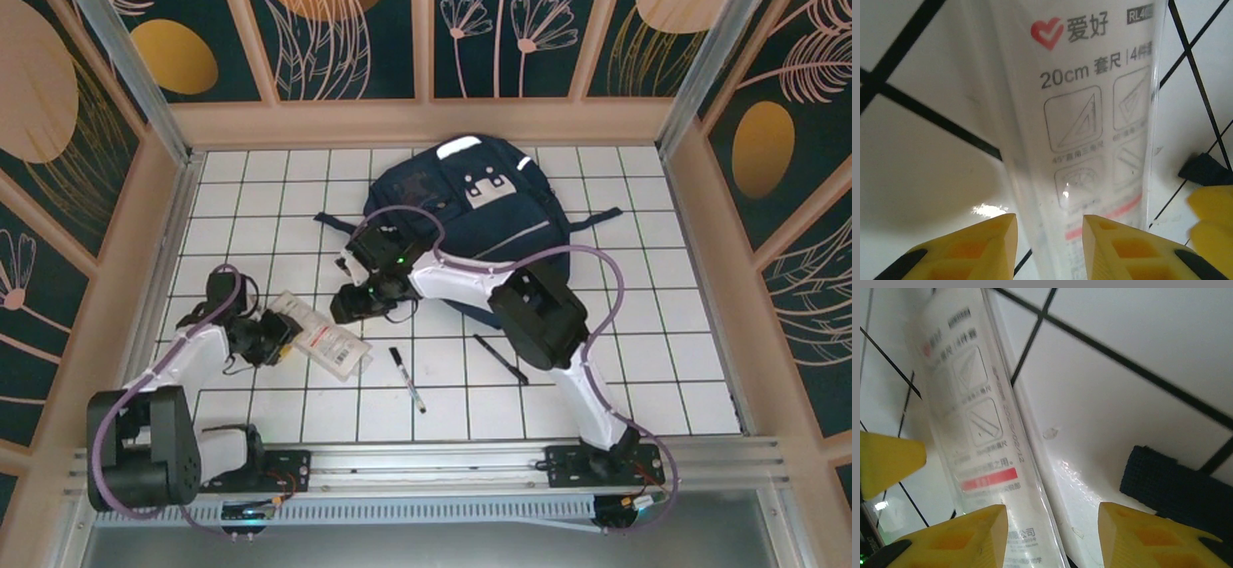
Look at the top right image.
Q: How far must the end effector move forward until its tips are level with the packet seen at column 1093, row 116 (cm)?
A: That'd be 3 centimetres.
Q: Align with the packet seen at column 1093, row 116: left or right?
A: I'd say right.
